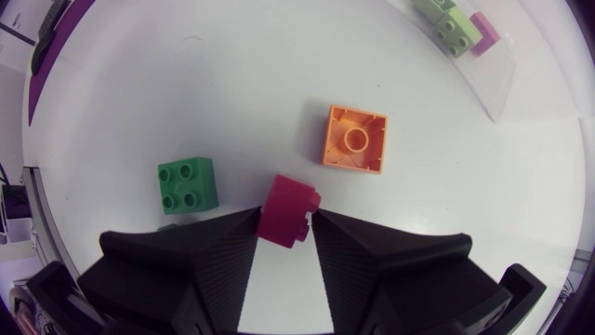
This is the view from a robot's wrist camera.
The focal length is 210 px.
the crimson brick located at (287, 212) aperture needed ... 2cm
the crimson brick located at (287, 212) length estimate ... 3cm
